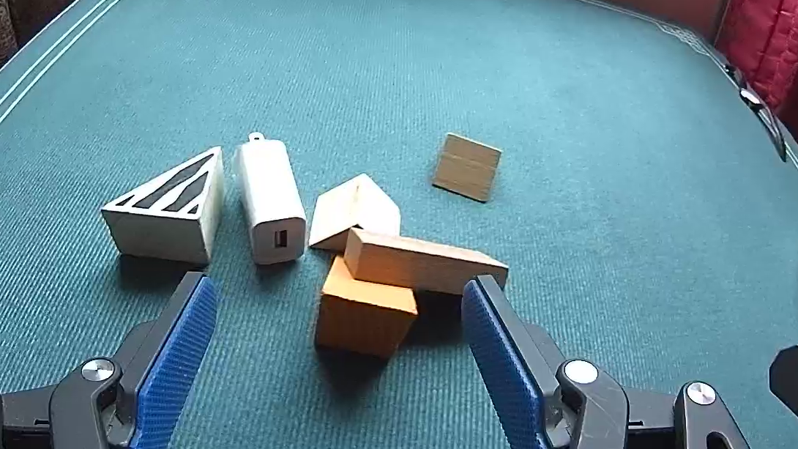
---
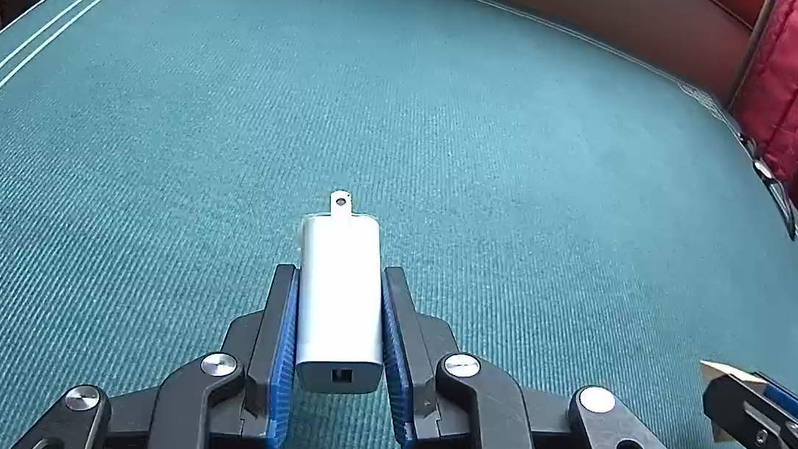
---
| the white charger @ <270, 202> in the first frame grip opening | 2.2 centimetres. |
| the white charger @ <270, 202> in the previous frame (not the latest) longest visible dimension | 5.6 centimetres. |
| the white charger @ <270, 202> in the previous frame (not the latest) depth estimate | 16.7 centimetres. |
